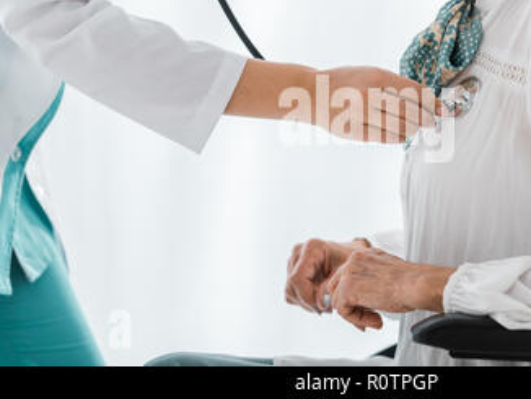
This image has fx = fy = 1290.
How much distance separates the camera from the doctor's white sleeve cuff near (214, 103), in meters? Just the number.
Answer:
1.39
